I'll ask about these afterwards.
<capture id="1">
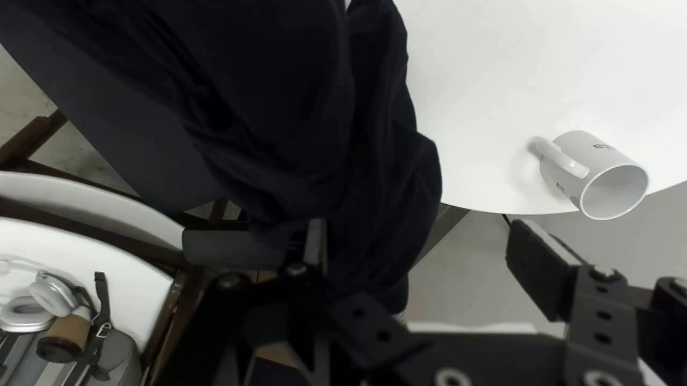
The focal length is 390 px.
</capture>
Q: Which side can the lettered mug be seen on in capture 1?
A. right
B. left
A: A. right
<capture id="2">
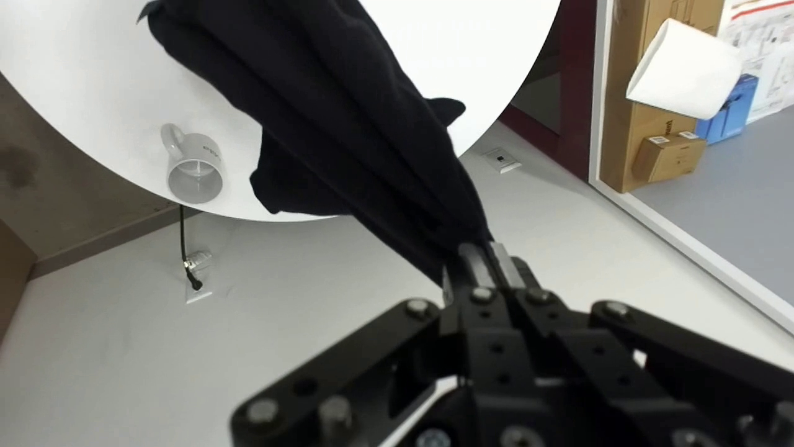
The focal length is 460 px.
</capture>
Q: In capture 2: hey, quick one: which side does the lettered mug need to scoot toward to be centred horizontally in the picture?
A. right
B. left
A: A. right
